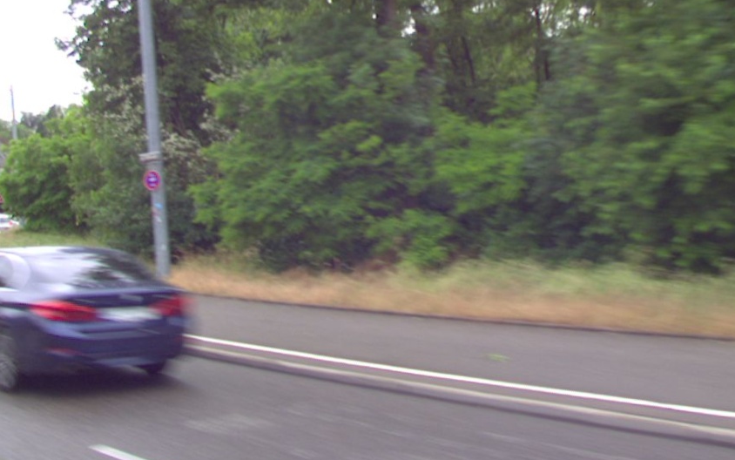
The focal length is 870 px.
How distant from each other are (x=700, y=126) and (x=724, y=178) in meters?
0.86

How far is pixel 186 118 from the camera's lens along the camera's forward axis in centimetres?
3679

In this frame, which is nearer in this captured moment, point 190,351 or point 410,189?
point 190,351

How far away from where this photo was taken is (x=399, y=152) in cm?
1909

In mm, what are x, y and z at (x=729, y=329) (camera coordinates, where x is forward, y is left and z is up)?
(9705, -3997, -1070)

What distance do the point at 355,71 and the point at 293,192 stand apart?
3.01 m

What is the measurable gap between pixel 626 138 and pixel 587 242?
8.16 feet

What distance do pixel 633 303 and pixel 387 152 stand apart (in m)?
10.3

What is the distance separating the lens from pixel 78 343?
24.3ft

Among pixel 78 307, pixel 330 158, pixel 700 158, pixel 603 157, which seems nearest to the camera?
pixel 78 307

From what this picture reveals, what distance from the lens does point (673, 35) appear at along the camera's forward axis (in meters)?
14.0

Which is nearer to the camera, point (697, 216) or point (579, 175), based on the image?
point (697, 216)

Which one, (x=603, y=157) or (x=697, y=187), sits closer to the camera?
(x=697, y=187)

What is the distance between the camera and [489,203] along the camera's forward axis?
19.3m

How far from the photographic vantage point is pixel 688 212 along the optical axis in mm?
14041

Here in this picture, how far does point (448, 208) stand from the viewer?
23270 millimetres

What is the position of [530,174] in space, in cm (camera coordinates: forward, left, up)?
(1717, -320, 105)

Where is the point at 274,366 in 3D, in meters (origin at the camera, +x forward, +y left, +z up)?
(10.08, 1.08, -1.54)

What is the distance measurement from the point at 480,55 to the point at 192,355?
102ft

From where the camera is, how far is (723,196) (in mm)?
13579

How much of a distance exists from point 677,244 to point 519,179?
4.23 meters

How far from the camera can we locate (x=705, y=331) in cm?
991

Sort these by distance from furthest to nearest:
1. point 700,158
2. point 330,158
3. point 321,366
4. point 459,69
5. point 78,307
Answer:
1. point 459,69
2. point 330,158
3. point 700,158
4. point 321,366
5. point 78,307
